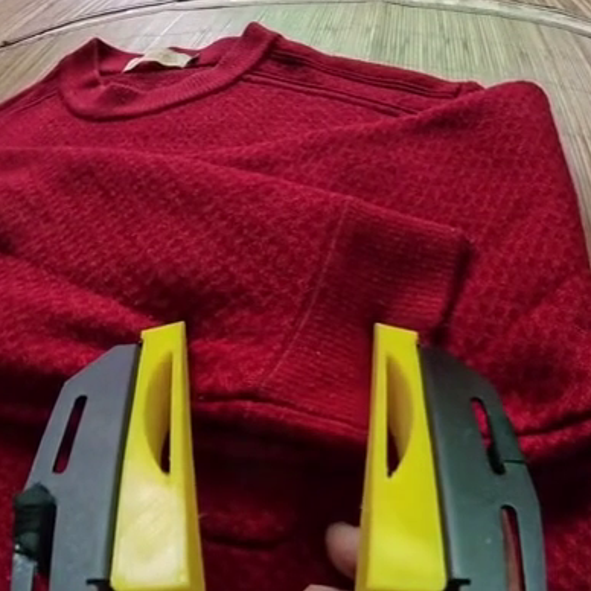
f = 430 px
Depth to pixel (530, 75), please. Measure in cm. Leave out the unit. 33.8
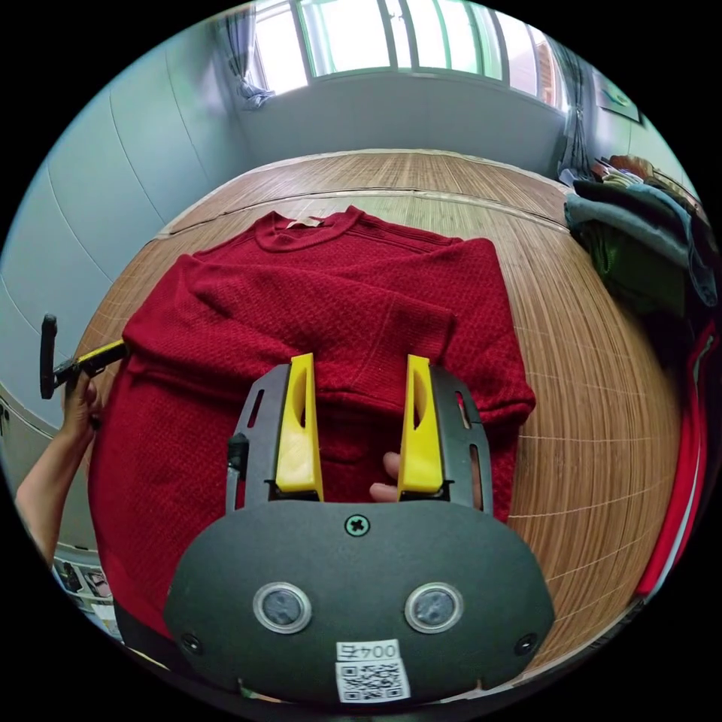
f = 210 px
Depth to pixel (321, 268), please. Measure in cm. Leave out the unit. 27.6
